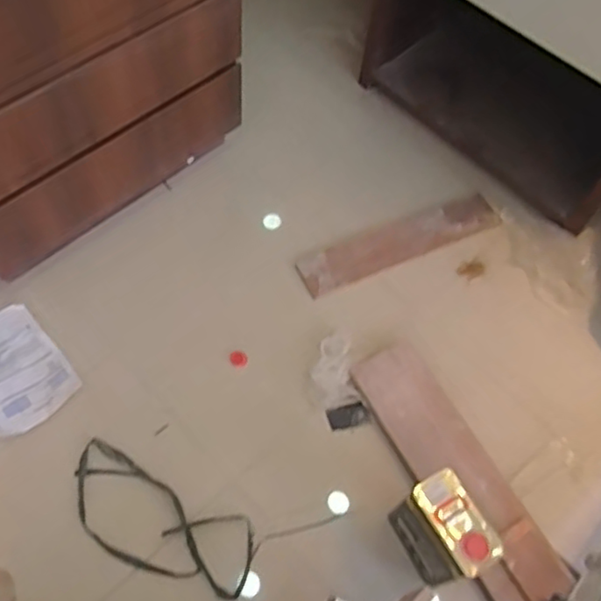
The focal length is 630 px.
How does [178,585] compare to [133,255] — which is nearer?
[178,585]

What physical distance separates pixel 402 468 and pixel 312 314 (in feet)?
1.347

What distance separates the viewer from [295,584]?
1.232 m

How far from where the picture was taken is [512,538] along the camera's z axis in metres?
1.286

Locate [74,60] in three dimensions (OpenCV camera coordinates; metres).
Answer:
(-0.425, -0.450, 1.179)

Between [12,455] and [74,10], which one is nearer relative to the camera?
[74,10]

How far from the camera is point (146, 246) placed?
157.8cm

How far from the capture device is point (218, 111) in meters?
1.585

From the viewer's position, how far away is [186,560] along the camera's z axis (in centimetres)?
123.5

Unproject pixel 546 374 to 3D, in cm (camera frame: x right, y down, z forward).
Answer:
(61.8, 18.6, 157.9)

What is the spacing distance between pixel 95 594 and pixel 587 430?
1156 mm

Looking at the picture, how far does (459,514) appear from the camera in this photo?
42.90 inches

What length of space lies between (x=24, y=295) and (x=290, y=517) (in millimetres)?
819

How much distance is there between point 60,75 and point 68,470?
2.562ft

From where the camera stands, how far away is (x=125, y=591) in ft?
3.997

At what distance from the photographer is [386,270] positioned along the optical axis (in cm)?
161.0

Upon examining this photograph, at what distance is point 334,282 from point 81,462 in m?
0.712

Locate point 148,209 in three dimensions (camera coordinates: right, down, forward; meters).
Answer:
(-0.394, -0.235, 1.626)

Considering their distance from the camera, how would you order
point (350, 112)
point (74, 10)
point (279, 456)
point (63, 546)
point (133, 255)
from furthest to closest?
point (350, 112) → point (133, 255) → point (279, 456) → point (63, 546) → point (74, 10)

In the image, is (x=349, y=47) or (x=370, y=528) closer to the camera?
(x=370, y=528)

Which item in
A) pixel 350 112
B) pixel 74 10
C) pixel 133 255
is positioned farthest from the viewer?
pixel 350 112

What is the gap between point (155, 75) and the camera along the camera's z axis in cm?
134.0

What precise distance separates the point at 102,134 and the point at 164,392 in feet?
1.883
